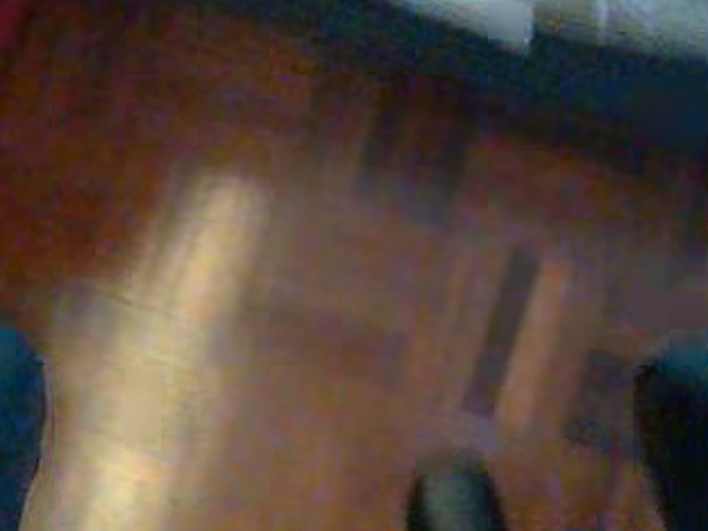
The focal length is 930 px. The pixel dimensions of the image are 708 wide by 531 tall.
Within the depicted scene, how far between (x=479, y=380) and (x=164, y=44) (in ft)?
1.063

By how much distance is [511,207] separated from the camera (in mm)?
645

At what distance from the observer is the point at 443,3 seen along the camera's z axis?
0.441m

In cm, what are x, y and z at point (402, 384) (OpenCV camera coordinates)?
(3.3, 8.4, 63.4)

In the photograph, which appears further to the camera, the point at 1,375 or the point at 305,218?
the point at 305,218

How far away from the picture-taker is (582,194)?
0.645 m

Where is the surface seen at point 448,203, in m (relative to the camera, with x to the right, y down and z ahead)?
(0.064, -0.042, 0.646)

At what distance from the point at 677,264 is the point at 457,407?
7.04 inches

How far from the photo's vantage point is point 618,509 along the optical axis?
62.8 centimetres

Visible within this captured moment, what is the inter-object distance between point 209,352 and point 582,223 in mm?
273

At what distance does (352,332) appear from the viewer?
0.638 meters

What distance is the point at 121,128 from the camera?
0.647 meters

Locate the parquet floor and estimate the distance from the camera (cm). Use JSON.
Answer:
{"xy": [228, 307], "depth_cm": 63.9}

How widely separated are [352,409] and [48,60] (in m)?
0.330

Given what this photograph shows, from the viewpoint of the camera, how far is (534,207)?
645 mm

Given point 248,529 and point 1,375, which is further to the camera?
point 248,529

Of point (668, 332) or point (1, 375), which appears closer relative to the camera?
point (1, 375)

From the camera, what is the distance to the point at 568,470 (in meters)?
0.630
